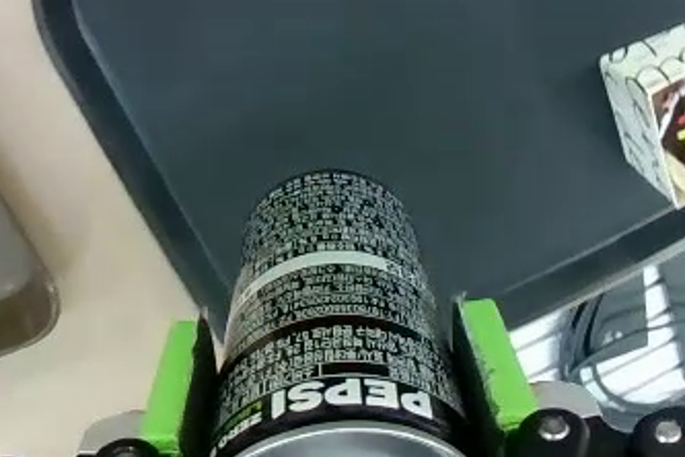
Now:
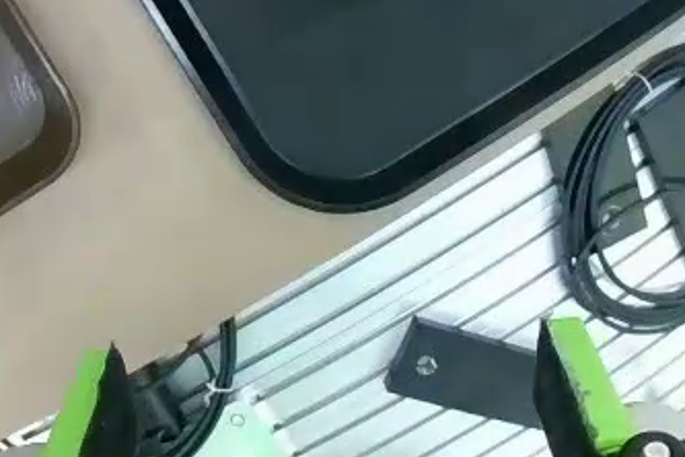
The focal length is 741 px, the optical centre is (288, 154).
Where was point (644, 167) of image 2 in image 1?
[655, 287]
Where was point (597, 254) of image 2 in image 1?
[590, 367]
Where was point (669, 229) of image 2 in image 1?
[670, 344]
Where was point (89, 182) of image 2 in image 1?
[75, 330]
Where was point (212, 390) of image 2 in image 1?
hidden
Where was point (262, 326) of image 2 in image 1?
hidden
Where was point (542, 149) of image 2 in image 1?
hidden
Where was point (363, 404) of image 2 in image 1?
out of view
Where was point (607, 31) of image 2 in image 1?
[623, 237]
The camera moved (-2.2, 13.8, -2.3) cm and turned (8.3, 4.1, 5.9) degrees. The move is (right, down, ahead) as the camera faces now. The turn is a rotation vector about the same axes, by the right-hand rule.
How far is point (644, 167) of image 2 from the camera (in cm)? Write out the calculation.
Same point in image 1: (655, 287)
Lens distortion: too large to triangulate
Estimated depth: about 53.5 cm
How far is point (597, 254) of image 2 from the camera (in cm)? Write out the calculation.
Same point in image 1: (590, 367)
Lens distortion: too large to triangulate
Estimated depth: about 53.3 cm
